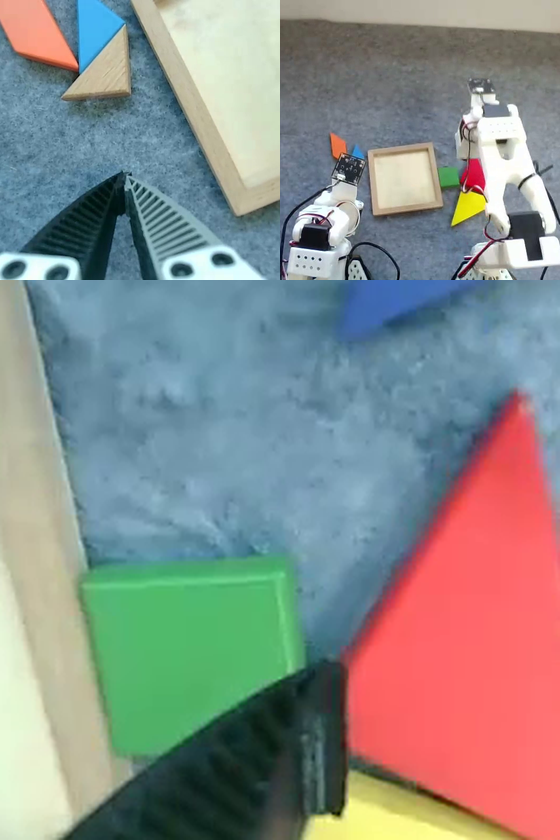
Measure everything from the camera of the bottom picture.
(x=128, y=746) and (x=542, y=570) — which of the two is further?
(x=128, y=746)

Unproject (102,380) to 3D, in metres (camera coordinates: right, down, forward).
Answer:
(-0.028, -0.029, 0.158)

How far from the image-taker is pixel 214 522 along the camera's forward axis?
0.164m

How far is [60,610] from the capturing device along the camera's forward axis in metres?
0.167

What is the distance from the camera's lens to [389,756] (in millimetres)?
167

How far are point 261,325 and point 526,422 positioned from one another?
45 millimetres

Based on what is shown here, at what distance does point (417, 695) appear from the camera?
0.161 m

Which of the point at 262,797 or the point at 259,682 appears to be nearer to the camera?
the point at 262,797

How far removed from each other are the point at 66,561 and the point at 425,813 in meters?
0.078

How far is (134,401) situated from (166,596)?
32 mm

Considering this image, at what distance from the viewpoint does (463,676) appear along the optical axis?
0.159m

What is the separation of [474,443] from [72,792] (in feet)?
0.315

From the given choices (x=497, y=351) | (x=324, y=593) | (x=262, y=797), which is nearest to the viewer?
(x=262, y=797)

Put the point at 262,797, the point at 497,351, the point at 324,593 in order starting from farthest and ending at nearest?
1. the point at 324,593
2. the point at 497,351
3. the point at 262,797

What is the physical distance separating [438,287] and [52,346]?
0.063m

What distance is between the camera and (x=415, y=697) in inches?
6.36

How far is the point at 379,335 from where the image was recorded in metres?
0.148

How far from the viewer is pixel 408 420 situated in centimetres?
15.2

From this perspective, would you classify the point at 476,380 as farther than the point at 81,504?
No

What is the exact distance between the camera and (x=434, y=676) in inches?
6.28

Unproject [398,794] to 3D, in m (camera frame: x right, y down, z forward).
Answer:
(0.022, 0.043, 0.177)

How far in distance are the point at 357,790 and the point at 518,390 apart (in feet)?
0.255

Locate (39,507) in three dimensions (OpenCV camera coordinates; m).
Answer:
(-0.039, -0.009, 0.161)
